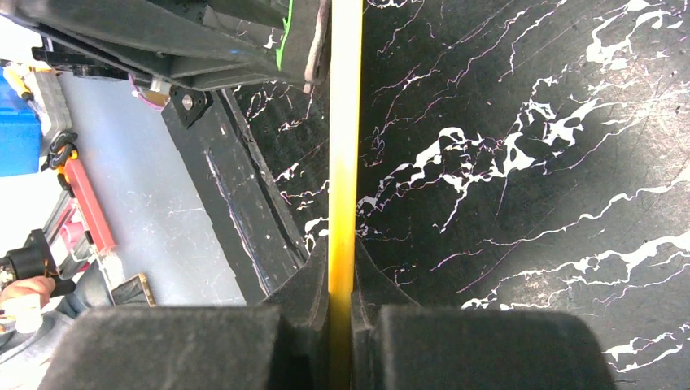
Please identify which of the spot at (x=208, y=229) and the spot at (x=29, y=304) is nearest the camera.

The spot at (x=208, y=229)

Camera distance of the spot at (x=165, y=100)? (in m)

0.512 meters

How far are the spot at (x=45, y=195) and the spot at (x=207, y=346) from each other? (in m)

1.084 meters

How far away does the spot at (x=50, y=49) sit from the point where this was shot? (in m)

0.372 meters

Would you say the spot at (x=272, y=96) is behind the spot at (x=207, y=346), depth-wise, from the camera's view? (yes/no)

Yes

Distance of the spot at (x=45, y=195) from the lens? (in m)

0.847 meters

